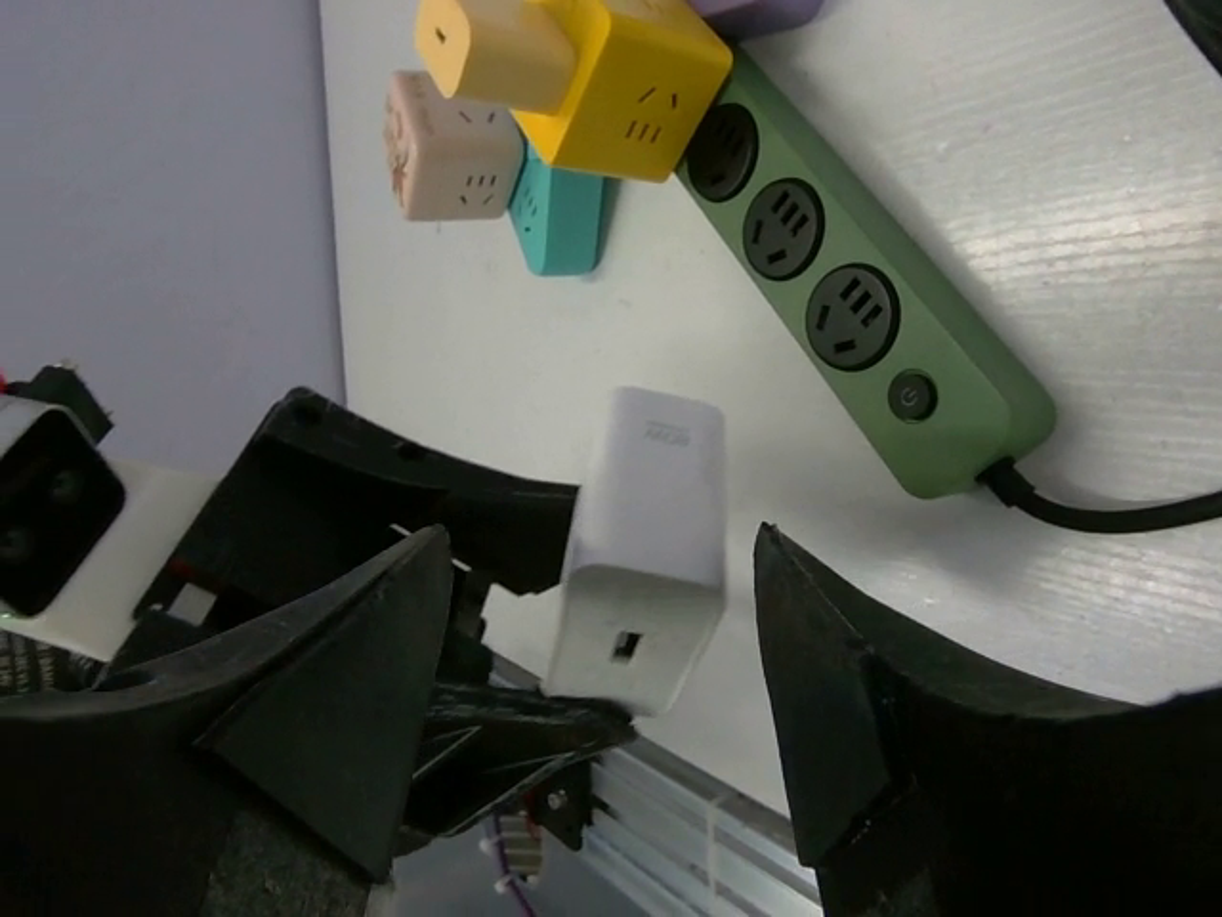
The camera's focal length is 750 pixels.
To stop the green power strip from being pushed sideways into the white plug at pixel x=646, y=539, which side of the green power strip should a stopper go on, left or right, as the camera sees it?
Left.
Is the white plug's center x pixel coordinate less than the green power strip's?
Yes.
Measuring distance in pixels from the image's bottom edge, which of the yellow cube adapter or the white plug is closer?
The white plug.
